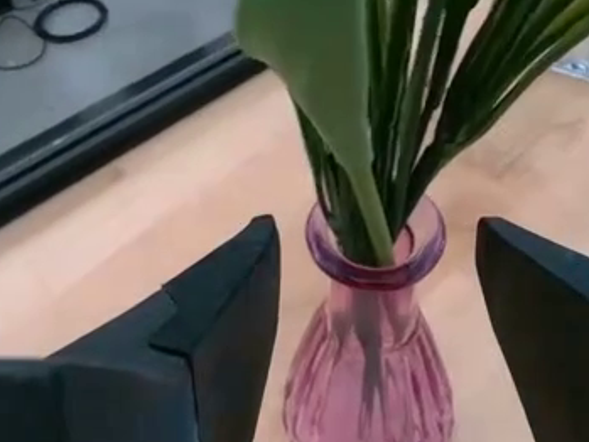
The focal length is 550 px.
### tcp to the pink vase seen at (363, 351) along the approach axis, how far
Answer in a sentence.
In the gripper's forward direction, the gap from the tips to the pink vase seen at (363, 351) measures 39 mm.

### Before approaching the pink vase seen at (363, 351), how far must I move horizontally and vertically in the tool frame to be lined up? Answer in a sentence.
Aligning the claw with the pink vase seen at (363, 351) in the tool frame takes 1 mm to the right and 57 mm down.

